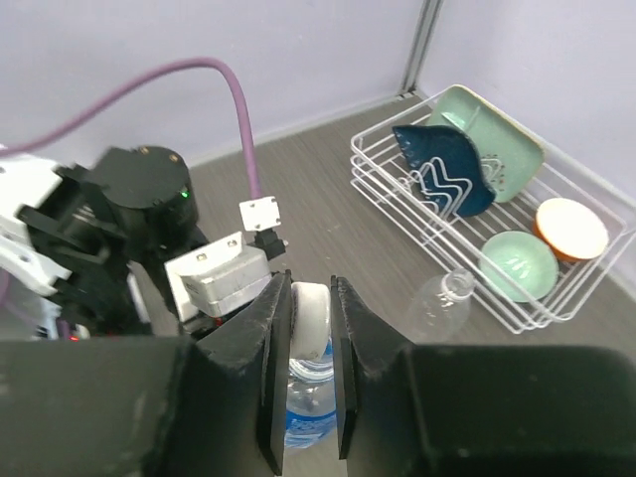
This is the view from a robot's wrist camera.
- Measure how far the surface at (522, 216) and the surface at (129, 305) are from each other. I need it in m. Answer in JSON.
- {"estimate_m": 0.671}
- Measure how far the surface at (149, 292) and the surface at (519, 168) are from each other. I need it in m. Answer in JSON.
- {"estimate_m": 0.640}
- Measure how far the surface at (619, 53) and the surface at (522, 302) are from each other. I need it in m. Answer in JSON.
- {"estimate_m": 0.393}
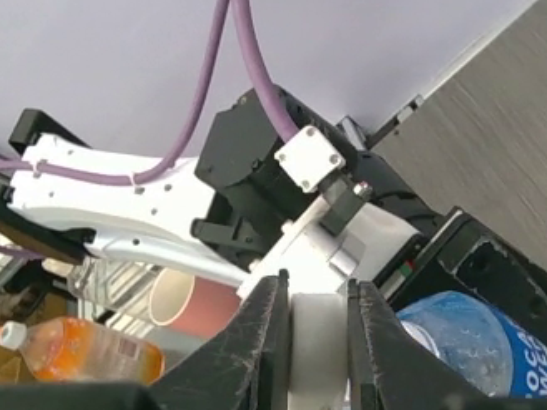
- Measure how far the surface at (358, 347) and the surface at (481, 248) are from each other. I need it in m. Answer in JSON.
- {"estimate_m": 0.157}
- Measure how far the surface at (413, 312) and the surface at (336, 203) are from each other. I need it in m. Answer in JSON.
- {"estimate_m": 0.049}
- Measure how far the surface at (536, 133) and the surface at (419, 65) are from each other. I need it in m. Answer in JSON.
- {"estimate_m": 0.230}
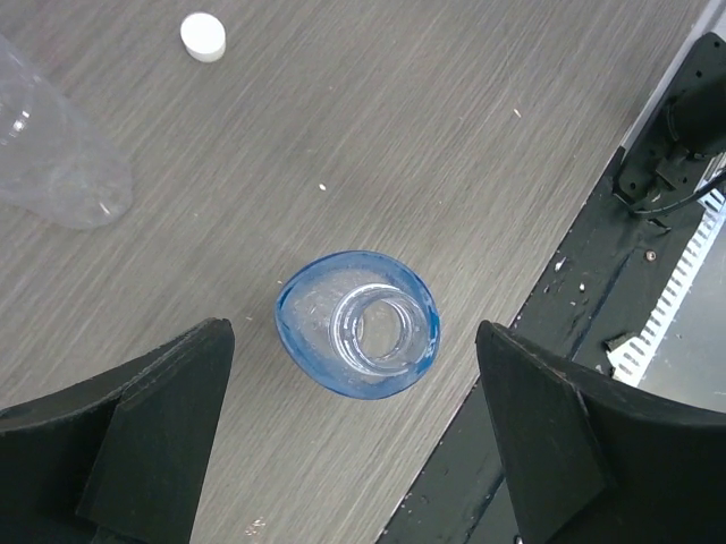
- Measure how far the surface at (167, 408) and the surface at (649, 430) are from each other. I need it in m. Answer in JSON.
- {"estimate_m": 0.092}
- Measure how far the surface at (613, 266) and the surface at (52, 95) are from each other. I need it in m. Answer in JSON.
- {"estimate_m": 0.419}
- Measure how far the surface at (258, 418) and the surface at (96, 413) are from each other. I need it in m. Answer in JSON.
- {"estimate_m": 0.263}
